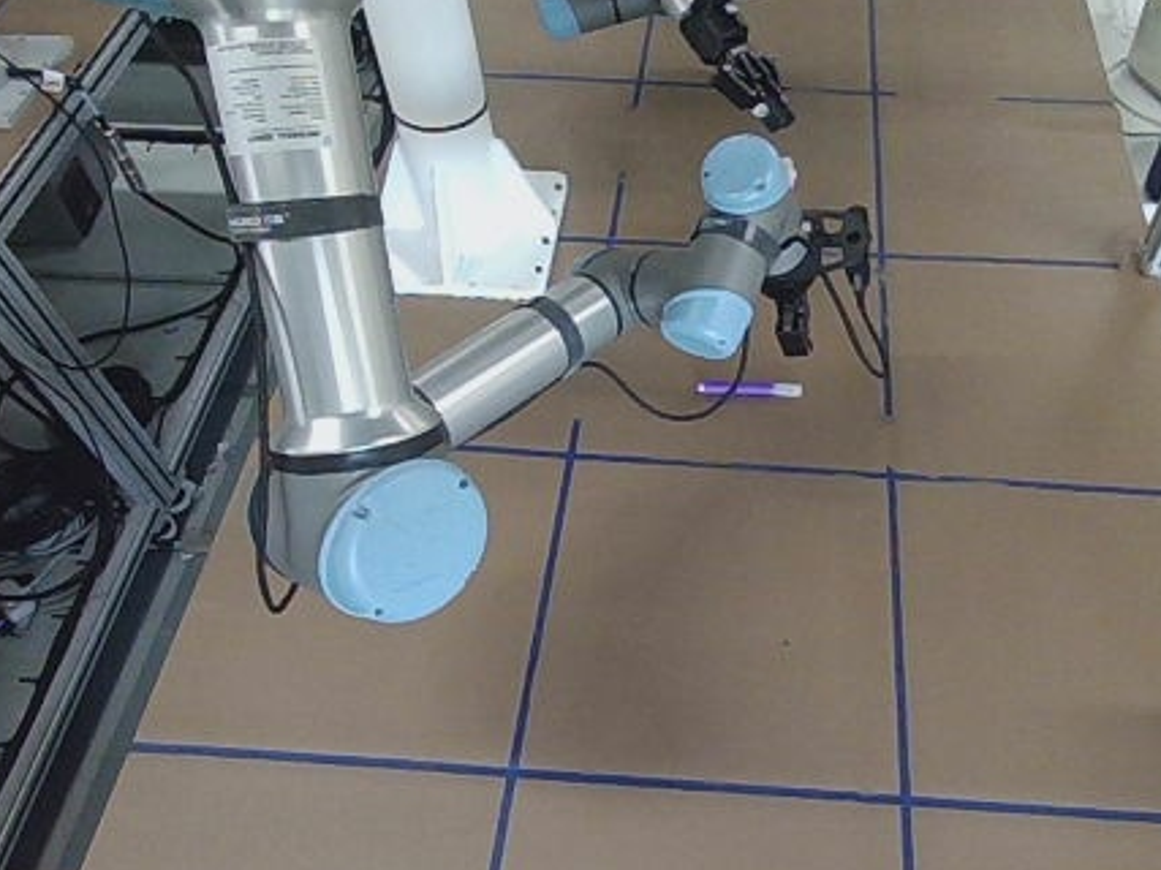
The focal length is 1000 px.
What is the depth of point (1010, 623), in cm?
112.2
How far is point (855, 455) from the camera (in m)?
1.260
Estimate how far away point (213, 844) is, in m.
0.983
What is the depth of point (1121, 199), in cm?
154.1
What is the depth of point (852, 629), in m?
1.118
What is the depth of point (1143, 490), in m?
1.223
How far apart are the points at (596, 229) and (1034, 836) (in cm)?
101.4
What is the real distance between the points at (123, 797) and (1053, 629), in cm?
99.2
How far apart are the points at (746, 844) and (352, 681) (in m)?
0.454
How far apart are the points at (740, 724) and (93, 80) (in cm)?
169.4
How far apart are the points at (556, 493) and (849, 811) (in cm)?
50.5
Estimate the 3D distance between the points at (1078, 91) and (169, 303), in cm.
207.1
